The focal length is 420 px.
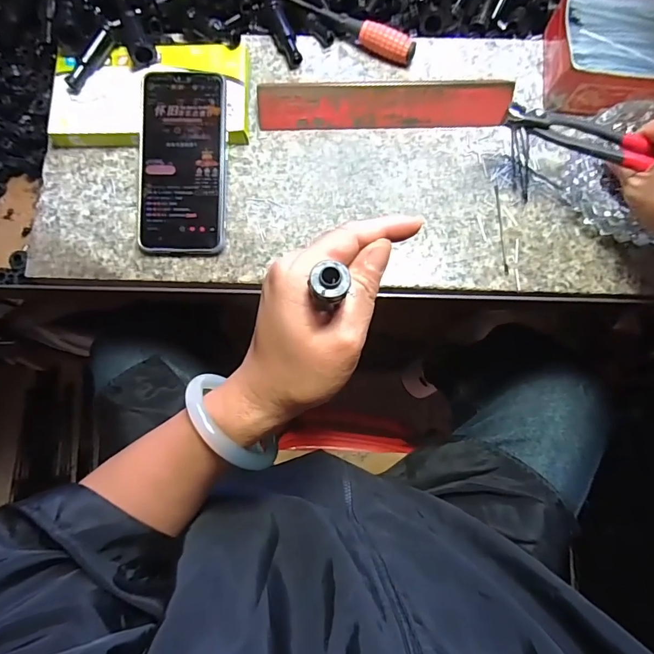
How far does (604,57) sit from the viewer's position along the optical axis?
1.253 ft

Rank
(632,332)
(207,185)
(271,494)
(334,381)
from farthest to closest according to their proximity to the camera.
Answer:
1. (632,332)
2. (207,185)
3. (271,494)
4. (334,381)

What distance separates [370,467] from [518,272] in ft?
1.20

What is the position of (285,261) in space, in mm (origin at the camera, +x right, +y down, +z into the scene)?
(-21, -32, 210)

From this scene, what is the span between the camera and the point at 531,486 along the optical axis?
460 mm

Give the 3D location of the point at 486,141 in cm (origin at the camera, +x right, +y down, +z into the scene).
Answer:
(14.9, -17.5, 40.1)

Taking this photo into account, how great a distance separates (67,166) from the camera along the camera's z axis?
0.40 metres

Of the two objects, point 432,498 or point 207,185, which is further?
point 432,498

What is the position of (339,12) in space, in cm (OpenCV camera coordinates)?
(1.2, -30.2, 40.9)

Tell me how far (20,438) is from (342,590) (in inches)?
48.12

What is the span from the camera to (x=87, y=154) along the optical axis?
1.318 feet

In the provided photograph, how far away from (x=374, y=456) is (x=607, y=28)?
0.55 metres

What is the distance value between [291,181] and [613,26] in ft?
1.06

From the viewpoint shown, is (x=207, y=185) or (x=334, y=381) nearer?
(x=334, y=381)

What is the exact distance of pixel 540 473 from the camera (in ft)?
1.51

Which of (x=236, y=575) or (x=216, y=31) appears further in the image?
(x=216, y=31)

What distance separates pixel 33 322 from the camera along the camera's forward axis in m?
0.70

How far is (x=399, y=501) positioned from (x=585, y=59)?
17.44 inches

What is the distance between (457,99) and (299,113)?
146mm

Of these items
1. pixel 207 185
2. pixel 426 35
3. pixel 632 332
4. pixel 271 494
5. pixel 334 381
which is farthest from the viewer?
pixel 632 332

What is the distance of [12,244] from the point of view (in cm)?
40.2

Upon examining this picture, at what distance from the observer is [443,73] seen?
0.42 m

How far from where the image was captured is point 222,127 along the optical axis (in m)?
0.37
